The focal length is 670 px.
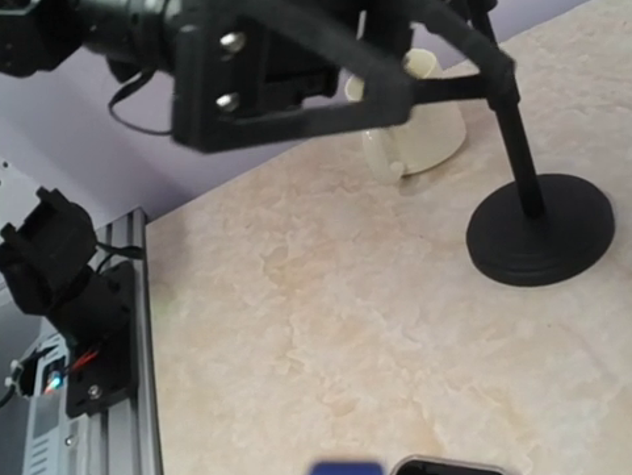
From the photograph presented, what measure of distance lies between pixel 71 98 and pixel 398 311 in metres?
0.46

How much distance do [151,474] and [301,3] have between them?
0.38 m

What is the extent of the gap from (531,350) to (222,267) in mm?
322

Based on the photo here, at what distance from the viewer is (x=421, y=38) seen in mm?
784

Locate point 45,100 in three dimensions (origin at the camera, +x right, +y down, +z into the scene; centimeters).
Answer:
(-30.8, -15.5, 72.6)

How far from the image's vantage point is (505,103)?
0.41m

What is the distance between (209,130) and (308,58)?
0.08 metres

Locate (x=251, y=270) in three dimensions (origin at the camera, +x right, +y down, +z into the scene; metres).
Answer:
(-0.059, 0.030, 0.617)

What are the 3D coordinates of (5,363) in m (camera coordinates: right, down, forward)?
(-0.329, 0.133, 0.668)

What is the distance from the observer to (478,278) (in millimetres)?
488

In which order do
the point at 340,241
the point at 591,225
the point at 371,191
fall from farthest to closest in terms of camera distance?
1. the point at 371,191
2. the point at 340,241
3. the point at 591,225

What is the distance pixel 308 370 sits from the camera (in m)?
0.49

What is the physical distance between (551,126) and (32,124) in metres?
0.56

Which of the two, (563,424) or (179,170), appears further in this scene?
(179,170)

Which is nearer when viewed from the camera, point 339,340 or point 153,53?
point 153,53

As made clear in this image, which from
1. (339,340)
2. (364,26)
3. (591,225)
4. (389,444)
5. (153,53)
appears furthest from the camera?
(339,340)

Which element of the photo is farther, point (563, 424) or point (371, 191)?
point (371, 191)

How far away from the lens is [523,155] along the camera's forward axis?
43.5 centimetres

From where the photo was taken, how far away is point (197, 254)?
676 mm

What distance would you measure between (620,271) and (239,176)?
0.46 m

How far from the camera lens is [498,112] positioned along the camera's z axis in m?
0.42

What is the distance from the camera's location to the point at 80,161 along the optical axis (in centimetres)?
77.6

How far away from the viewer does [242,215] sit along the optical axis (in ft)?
2.30
